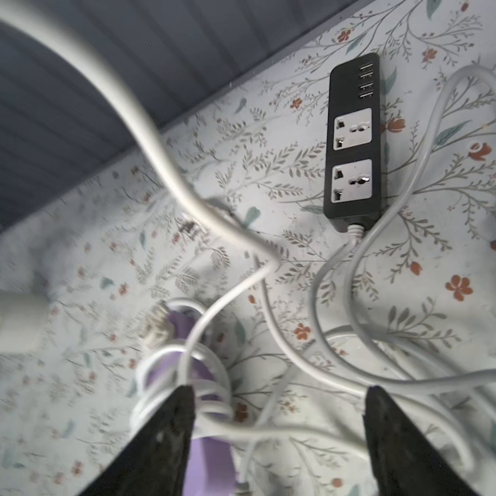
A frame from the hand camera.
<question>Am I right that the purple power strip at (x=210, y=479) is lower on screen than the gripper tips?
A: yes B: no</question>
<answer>A</answer>
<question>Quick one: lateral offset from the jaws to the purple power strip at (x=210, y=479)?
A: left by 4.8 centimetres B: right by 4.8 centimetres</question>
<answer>A</answer>
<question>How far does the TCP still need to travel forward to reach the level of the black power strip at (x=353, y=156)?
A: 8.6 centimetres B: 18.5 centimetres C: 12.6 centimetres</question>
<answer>B</answer>
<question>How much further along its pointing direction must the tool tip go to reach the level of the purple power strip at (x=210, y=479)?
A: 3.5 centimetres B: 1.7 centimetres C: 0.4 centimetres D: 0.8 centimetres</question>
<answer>A</answer>
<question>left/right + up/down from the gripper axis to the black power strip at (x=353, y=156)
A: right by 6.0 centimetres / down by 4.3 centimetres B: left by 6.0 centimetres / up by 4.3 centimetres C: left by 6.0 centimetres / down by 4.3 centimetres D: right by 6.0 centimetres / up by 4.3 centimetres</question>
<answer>D</answer>
